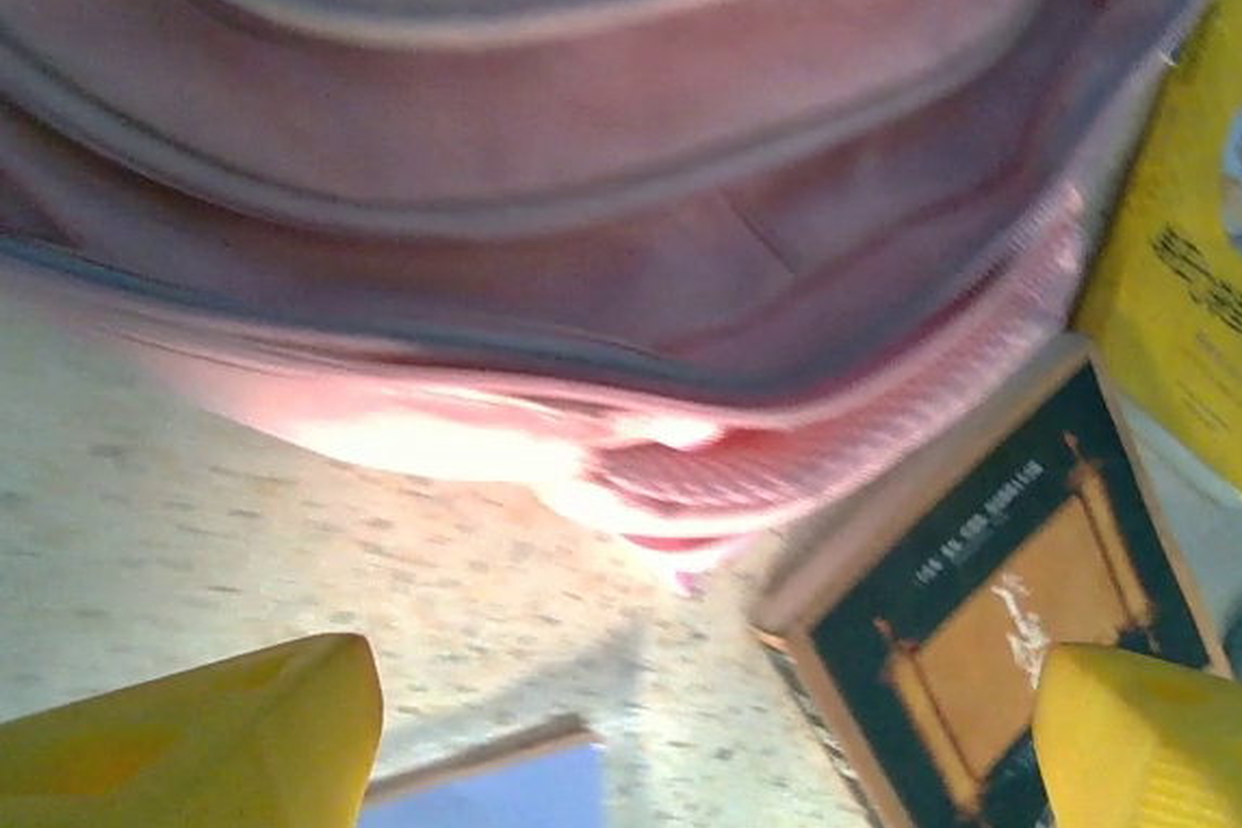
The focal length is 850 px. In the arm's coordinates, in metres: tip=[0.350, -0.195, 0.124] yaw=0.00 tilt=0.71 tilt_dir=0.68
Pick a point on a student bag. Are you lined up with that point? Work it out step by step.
Student bag: at (610, 118)
Going straight down, the gripper lands at: (433, 514)
Gap right in the image ≈ 0.022 m
Gap up in the image ≈ 0.079 m
Image right, in the arm's axes = (cos(yaw), sin(yaw)) = (cos(0.00), sin(0.00)) = (1.000, 0.000)
Image up, in the arm's axes = (-sin(yaw), cos(yaw)) = (0.000, 1.000)
Move = gap right × image right + gap up × image up = 0.022 × (1.000, 0.000) + 0.079 × (0.000, 1.000) = (0.022, 0.079) m
Goal = tip + move = (0.350, -0.195) + (0.022, 0.079) = (0.372, -0.116) m
Length of the move = √(0.022² + 0.079²) = 0.082 m
Lined up (within 0.02 m)? 0.082 ≥ 0.02, so no
